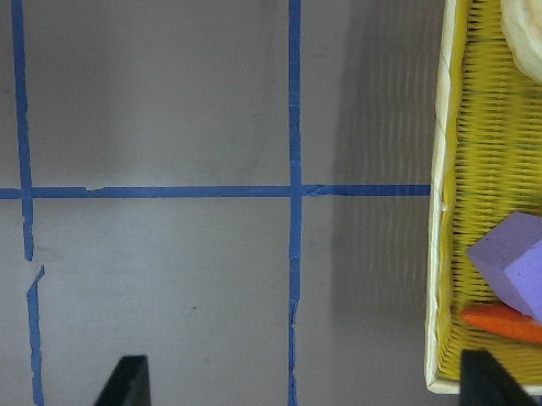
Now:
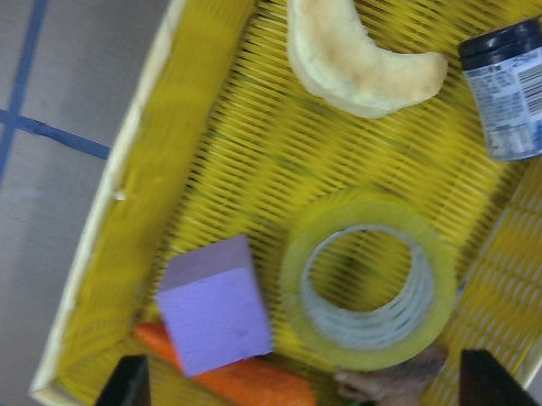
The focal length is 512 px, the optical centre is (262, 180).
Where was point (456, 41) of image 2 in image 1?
out of view
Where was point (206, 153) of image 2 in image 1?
[463, 160]
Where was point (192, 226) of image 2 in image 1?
[471, 220]
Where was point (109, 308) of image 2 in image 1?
[443, 305]
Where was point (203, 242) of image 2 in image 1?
[485, 230]
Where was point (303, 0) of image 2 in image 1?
[525, 17]
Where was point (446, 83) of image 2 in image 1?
out of view
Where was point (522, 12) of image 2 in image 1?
out of view
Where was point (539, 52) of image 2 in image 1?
out of view
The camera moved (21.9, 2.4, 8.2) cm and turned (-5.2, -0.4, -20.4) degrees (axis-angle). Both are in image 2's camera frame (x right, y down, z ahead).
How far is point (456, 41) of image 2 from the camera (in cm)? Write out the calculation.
Match in image 1: out of view, so can't triangulate
Estimated depth ~ 33.5 cm
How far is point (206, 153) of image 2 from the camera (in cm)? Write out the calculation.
Match in image 1: (463, 160)
Lens distortion: small
Corrected for the turn = (463, 160) rotated by (5.2, 0.4, 20.4) degrees = (470, 187)
Disparity in x = 470 - 206 = 264 px
Pixels from centre = 470 - 262 = 208 px
Depth = (focal length * move right - pixels from centre * move ahead) / disparity = (512 * 21.9 - 208 * 8.2) / 264 = (11212.8 - 1705.6) / 264 = 9507.2 / 264 = 36.0 cm
